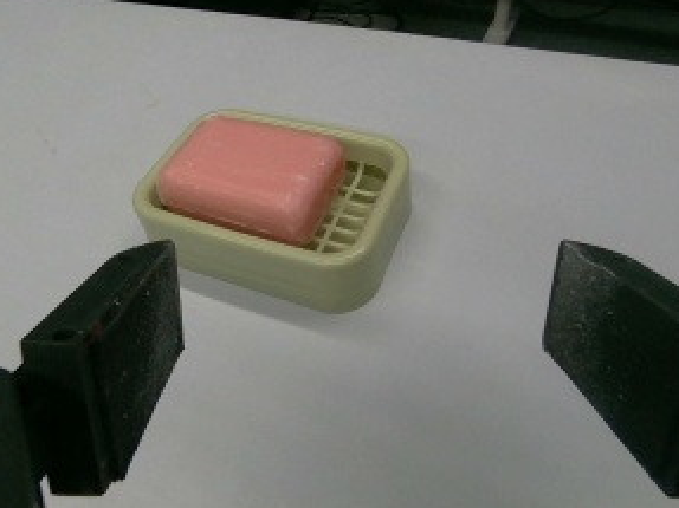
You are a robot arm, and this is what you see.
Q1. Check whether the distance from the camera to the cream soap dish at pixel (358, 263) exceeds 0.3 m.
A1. no

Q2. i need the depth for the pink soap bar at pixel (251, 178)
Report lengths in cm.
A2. approx. 22 cm

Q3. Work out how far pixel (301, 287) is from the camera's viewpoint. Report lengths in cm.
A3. approx. 22 cm

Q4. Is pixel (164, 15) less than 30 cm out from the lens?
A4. no

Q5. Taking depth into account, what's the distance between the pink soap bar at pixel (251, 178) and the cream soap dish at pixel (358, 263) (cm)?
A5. approx. 6 cm

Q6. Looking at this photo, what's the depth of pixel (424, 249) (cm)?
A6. approx. 25 cm

